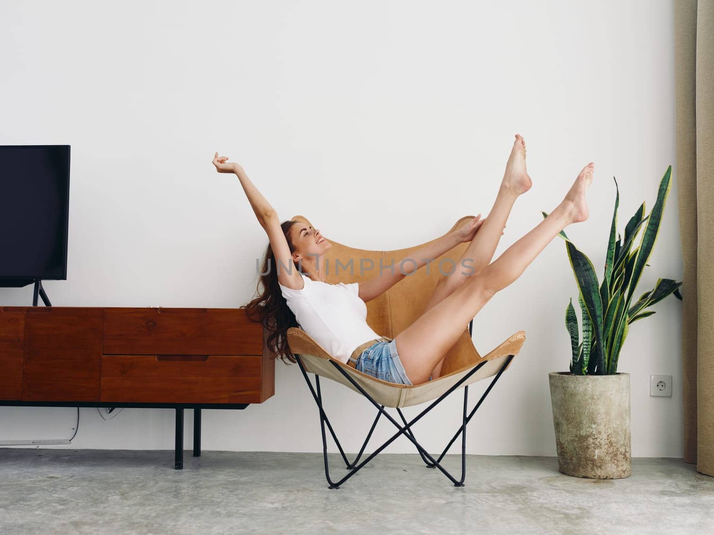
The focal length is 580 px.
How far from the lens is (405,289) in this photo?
2383 mm

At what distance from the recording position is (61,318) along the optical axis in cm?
221

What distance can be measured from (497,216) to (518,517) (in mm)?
989

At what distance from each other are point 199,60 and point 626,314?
219 centimetres

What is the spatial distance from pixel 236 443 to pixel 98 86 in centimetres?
178

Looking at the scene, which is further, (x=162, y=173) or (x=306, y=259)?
(x=162, y=173)

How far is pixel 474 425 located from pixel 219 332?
118cm

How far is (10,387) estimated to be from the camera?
2211 mm

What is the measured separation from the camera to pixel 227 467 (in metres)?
2.28

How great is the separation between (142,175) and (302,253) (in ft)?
3.28

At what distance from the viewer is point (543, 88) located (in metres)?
2.66

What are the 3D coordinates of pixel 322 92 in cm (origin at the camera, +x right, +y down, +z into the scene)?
(-16, -82, 271)

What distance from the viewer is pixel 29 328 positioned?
7.29 ft

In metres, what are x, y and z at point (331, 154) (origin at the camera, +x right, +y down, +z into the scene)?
(-0.12, -0.52, 2.68)

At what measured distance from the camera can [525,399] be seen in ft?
8.34

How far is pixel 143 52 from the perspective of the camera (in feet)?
9.05

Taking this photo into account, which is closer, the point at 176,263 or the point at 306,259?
the point at 306,259

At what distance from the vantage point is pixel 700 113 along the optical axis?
231 centimetres

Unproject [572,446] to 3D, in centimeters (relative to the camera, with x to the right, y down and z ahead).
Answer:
(81, 67, 217)

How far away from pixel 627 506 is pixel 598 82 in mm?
1827

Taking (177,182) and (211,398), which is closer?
(211,398)
